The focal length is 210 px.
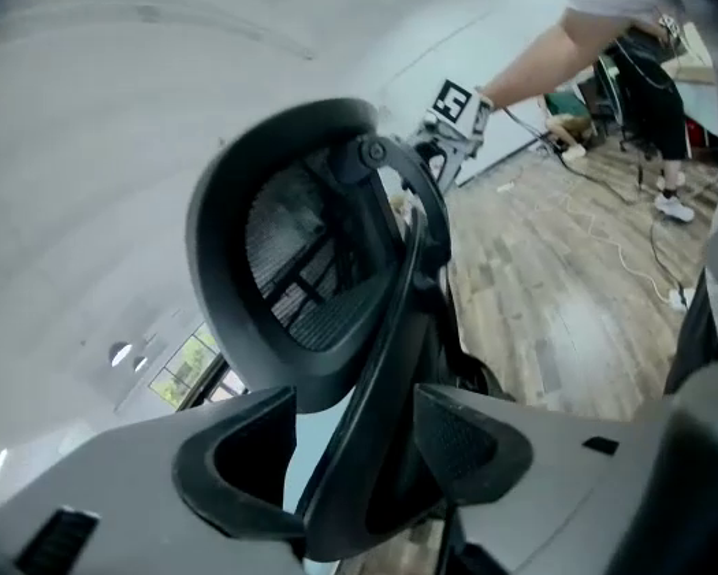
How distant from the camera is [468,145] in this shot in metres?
0.28

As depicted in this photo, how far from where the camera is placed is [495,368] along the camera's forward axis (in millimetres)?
1115

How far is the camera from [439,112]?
0.25m

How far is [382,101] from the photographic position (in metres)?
3.28

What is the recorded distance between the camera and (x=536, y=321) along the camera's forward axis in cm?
111.4

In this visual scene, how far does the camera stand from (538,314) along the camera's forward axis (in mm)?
1133
